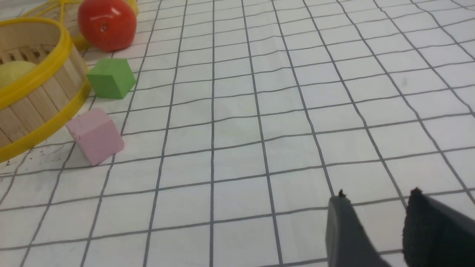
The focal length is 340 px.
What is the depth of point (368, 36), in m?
0.419
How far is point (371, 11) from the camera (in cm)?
46.3
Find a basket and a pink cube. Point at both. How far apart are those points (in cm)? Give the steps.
Basket: at (43, 98), depth: about 34.5 cm
Pink cube: at (94, 132), depth: about 30.2 cm
Offset across the image: about 8.0 cm
Depth offset = 34.5 - 30.2 = 4.3 cm
Distance = sqrt(offset across the image^2 + depth offset^2) = sqrt(8.0^2 + 4.3^2) = 9.1 cm
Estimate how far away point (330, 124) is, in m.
0.316
